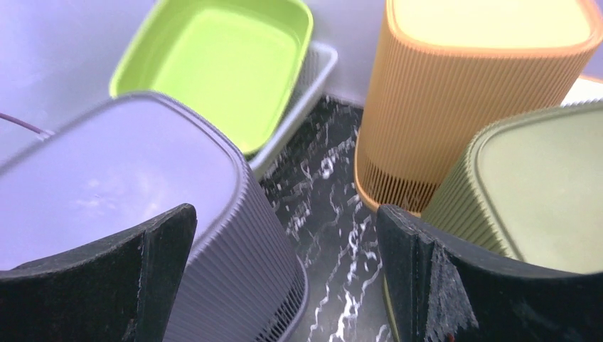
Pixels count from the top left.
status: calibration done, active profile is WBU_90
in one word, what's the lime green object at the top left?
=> tray
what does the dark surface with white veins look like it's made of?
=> marble or similar stone
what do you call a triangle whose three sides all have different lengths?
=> a scalene triangle
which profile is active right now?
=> WBU_90
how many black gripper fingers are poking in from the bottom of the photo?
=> there are two of them.
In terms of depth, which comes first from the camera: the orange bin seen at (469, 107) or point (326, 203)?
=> That's the orange bin seen at (469, 107).
